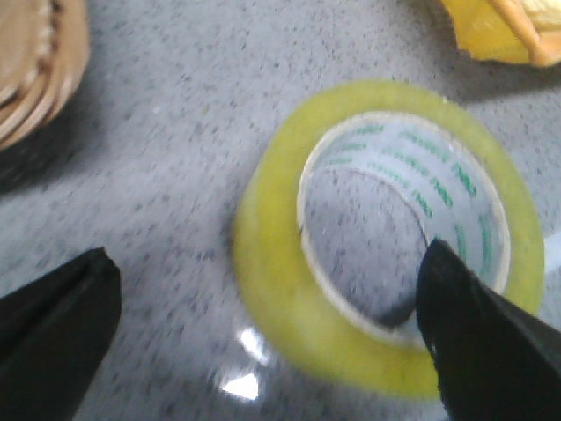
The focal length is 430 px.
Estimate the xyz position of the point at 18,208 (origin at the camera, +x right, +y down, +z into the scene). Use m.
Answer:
(-0.100, -0.001, 0.166)

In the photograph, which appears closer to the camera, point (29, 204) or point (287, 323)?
point (287, 323)

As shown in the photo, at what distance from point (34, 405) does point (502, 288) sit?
141 millimetres

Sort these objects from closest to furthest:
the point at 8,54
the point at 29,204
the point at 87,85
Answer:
1. the point at 8,54
2. the point at 29,204
3. the point at 87,85

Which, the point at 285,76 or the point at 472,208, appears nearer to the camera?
the point at 472,208

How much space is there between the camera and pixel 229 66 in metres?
0.210

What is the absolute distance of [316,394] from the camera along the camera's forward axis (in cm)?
17.3

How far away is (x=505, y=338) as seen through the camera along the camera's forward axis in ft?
0.243

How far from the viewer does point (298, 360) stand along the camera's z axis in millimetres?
149

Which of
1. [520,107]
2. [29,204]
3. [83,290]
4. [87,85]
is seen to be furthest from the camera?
[520,107]

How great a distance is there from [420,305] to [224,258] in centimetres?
9.7

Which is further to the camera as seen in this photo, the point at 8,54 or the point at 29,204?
the point at 29,204

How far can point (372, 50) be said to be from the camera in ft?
0.776

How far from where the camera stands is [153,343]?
0.164m

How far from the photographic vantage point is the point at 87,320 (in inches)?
3.30

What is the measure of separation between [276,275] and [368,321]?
3.2 cm

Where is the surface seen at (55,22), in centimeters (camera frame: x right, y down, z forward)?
(-6.4, -5.4, 12.2)

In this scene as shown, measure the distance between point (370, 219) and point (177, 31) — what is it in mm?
131

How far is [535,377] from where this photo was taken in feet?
0.221

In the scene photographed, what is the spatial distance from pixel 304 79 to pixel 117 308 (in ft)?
0.521

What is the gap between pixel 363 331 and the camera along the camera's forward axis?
0.443ft

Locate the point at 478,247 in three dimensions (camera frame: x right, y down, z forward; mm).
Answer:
(76, 14, 167)

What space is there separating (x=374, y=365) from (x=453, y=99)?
16.7cm
